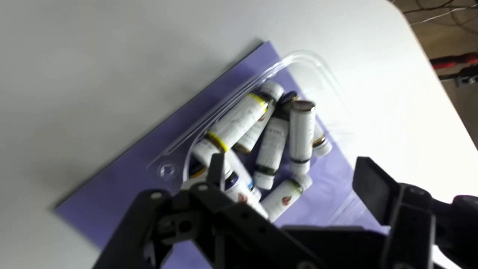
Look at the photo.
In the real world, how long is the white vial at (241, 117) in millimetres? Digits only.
56
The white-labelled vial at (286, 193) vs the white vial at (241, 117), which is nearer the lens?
white vial
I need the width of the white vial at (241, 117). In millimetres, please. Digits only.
23
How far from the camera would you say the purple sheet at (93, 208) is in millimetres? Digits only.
235
